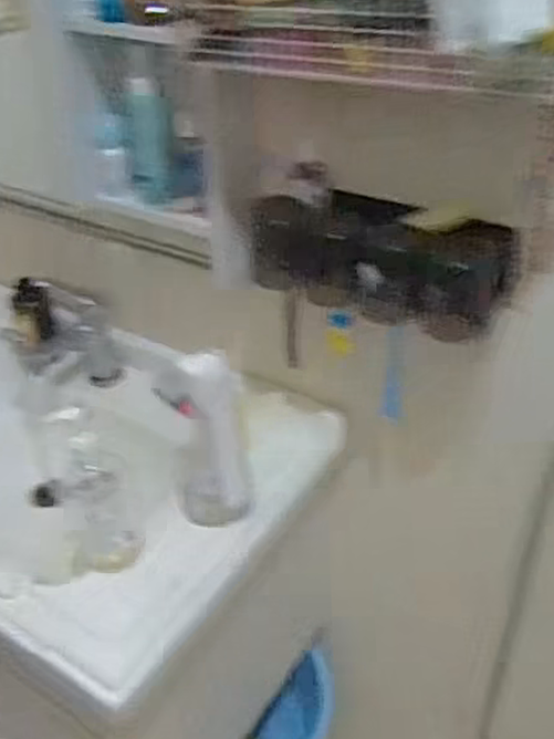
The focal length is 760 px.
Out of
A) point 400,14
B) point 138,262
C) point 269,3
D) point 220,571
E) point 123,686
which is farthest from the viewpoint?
point 138,262

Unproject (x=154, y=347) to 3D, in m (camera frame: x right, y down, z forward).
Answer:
(-0.186, -0.033, 1.150)

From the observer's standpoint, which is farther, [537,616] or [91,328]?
[91,328]

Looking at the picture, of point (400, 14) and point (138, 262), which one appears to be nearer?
point (400, 14)

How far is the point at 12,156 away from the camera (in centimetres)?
122.7

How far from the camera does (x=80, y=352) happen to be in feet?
3.798

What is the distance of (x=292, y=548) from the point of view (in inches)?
52.48

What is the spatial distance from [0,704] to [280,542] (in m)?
0.498

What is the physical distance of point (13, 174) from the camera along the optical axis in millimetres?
1237

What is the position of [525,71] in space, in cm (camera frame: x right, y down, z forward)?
(18.2, -21.9, 56.3)

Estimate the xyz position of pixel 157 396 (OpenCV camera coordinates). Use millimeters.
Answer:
(-182, 41, 1157)

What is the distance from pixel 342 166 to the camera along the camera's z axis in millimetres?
832

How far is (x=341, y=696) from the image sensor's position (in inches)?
52.32

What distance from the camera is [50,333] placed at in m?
1.152

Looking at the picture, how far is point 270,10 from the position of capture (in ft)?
2.067

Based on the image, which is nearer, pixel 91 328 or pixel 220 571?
pixel 220 571

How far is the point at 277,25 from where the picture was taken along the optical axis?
637 mm

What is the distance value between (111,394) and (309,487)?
0.383m

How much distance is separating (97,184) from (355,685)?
3.022 ft

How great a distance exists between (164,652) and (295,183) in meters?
0.523

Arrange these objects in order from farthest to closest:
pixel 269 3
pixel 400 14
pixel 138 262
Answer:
pixel 138 262 → pixel 269 3 → pixel 400 14

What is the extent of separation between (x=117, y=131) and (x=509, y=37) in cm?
52.2

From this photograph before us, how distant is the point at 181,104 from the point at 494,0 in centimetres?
40.4
